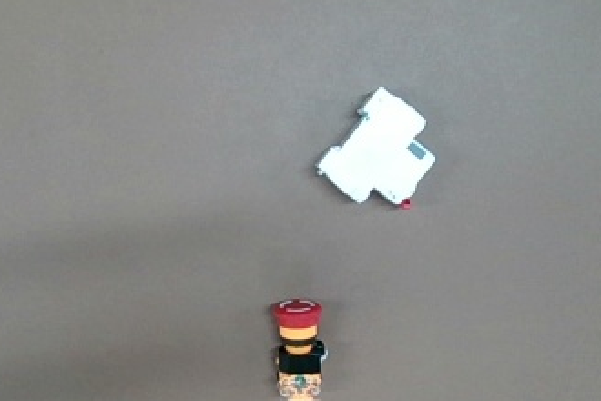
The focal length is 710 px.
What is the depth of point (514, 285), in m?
0.566
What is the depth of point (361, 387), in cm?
58.5
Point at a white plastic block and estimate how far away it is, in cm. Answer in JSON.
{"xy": [374, 148], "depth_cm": 51.9}
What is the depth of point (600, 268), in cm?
56.1
